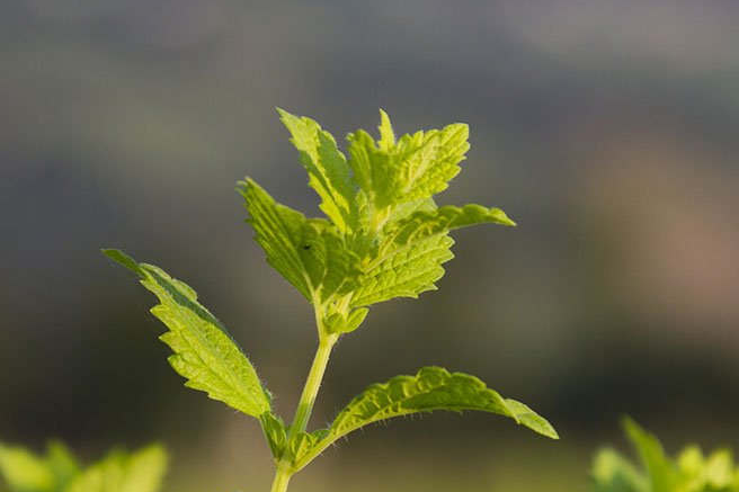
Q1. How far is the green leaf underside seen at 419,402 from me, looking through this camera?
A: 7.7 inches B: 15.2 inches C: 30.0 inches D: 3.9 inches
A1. B

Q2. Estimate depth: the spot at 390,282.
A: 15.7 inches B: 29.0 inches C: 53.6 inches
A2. A

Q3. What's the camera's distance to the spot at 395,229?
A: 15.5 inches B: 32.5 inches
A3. A

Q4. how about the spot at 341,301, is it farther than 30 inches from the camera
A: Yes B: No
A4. B

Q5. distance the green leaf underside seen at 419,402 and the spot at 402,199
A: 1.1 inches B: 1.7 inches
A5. B

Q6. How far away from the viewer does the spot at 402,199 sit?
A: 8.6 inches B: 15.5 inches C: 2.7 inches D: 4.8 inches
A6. B

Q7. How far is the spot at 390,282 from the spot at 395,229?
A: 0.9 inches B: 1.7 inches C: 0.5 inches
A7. C

